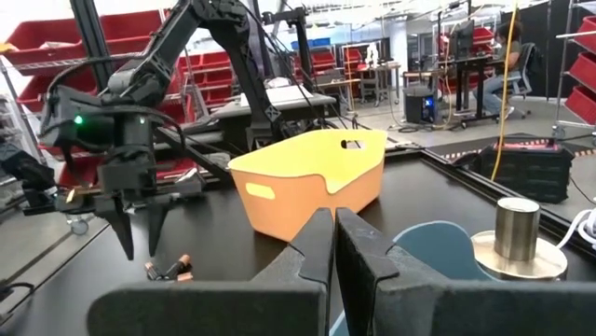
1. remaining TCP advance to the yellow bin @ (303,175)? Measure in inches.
11 inches
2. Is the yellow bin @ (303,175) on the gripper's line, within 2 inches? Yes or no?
No
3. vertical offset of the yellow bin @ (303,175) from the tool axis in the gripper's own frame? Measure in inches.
4 inches down
